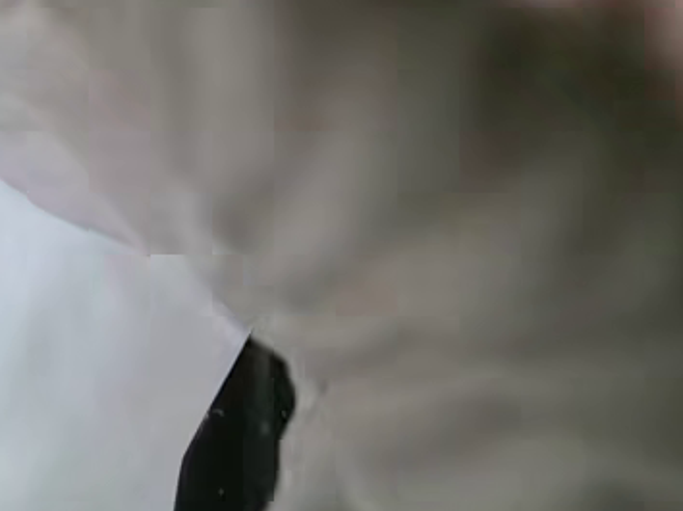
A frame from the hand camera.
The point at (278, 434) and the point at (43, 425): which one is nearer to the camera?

the point at (278, 434)

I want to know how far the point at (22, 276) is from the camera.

8.1 inches

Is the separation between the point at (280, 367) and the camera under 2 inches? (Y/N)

N

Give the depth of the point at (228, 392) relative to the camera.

2.9 inches

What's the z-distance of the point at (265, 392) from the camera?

2.9 inches

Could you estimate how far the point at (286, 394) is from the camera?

2.9 inches

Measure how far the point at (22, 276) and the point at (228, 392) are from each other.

6.0 inches

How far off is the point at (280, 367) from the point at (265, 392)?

0.1 inches

